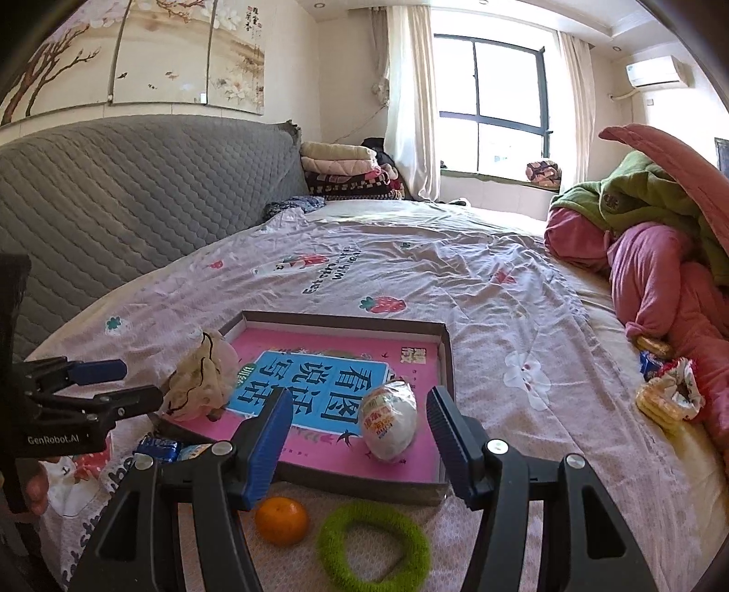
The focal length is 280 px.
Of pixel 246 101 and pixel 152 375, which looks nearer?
pixel 152 375

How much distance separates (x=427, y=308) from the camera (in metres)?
0.462

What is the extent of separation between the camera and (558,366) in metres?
0.300

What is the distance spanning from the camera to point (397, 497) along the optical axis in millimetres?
164

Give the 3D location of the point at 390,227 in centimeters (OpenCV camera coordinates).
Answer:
(8.4, -21.8, 88.1)

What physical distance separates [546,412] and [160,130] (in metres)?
1.264

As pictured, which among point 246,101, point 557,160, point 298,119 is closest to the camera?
point 246,101

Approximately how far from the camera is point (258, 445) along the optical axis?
7.5 cm

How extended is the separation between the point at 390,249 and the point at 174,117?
1025 millimetres

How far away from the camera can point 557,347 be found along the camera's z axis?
334 millimetres

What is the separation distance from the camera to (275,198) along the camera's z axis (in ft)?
4.739

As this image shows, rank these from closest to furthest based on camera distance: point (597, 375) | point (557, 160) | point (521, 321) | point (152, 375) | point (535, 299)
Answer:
point (597, 375) → point (152, 375) → point (521, 321) → point (535, 299) → point (557, 160)

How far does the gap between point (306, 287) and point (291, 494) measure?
40.8cm

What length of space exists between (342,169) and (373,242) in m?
1.277

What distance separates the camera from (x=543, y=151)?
2.611 m

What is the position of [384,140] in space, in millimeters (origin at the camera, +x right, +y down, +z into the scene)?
(192, -1497, 2413)

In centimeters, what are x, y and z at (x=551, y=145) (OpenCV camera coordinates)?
(223.5, -187.7, 248.6)

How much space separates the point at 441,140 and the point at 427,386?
11.116 ft

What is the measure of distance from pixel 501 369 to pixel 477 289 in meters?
0.232

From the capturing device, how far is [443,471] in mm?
183

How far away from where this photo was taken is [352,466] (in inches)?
7.86

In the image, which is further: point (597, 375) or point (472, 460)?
point (597, 375)

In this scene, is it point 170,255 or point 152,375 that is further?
point 170,255
